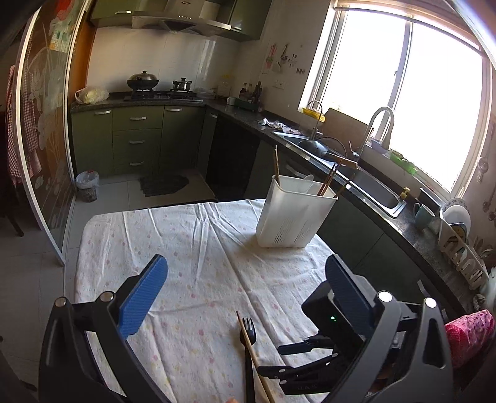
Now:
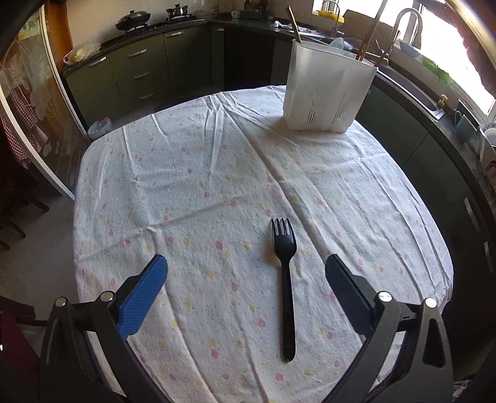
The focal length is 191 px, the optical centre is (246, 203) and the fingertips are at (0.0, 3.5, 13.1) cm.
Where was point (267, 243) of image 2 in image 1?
[235, 334]
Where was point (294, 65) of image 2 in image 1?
[270, 199]
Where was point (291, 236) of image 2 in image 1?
[253, 331]
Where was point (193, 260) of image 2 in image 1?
[182, 340]
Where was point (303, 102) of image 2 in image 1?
[272, 227]
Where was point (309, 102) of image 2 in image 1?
[277, 228]
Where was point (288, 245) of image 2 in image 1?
[250, 337]
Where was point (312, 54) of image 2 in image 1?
[285, 195]
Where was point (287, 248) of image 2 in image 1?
[250, 338]
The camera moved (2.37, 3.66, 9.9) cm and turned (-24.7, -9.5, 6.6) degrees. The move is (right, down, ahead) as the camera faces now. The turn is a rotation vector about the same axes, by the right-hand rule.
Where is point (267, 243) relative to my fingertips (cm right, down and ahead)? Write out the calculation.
In image 1: (235, 334)
Lens distortion: too large to triangulate
Estimated depth ≈ 21.0 cm
Right of the camera = (x − centre x) × depth / focal length = (267 − 246) × 21.0 / 191 = 2.3 cm
Down from the camera = (y − centre y) × depth / focal length = (243 − 203) × 21.0 / 191 = 4.4 cm
Offset = (right, down, depth) − fingertips = (2.3, 4.4, 21.0) − (0.0, 3.5, 13.1) = (2.3, 0.9, 7.9) cm
Would closing now pinch that exact spot? no
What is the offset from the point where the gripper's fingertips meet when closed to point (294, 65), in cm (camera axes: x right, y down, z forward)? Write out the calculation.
In image 1: (270, 199)
Lens distortion: too large to triangulate
Estimated depth ≈ 22.1 cm
Right of the camera ≈ 7.1 cm
Down from the camera ≈ -20.4 cm
Offset = (right, down, depth) − fingertips = (7.1, -20.4, 22.1) − (0.0, 3.5, 13.1) = (7.1, -23.9, 9.0) cm
Would closing now pinch that exact spot? no
